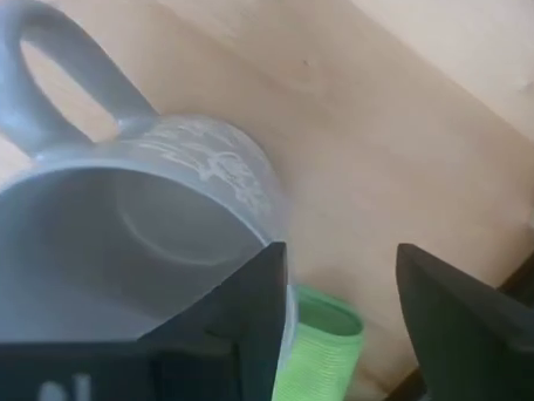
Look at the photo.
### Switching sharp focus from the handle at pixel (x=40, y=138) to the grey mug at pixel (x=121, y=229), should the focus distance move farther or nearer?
farther

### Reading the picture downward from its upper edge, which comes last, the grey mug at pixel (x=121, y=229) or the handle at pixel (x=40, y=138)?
the grey mug

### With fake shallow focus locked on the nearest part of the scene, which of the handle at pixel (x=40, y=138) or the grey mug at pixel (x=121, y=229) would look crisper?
the handle

